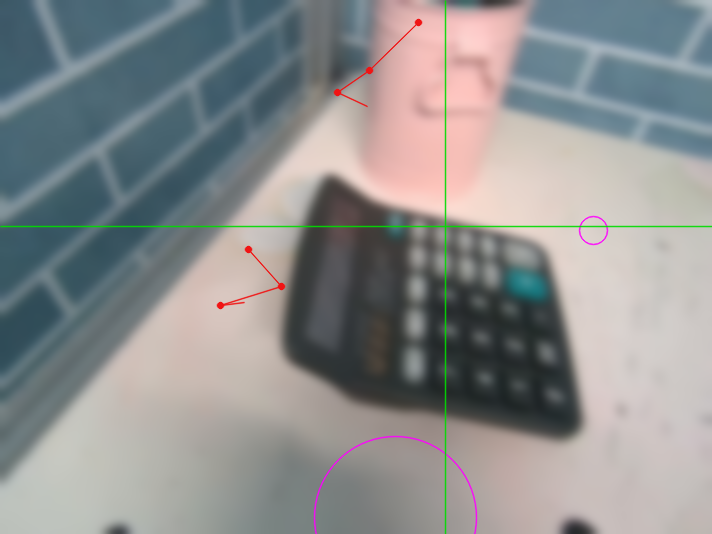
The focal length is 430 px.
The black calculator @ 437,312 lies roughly 133 mm from the fingertips.
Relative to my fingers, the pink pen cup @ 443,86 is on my right.
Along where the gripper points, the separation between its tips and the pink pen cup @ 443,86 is 204 mm.
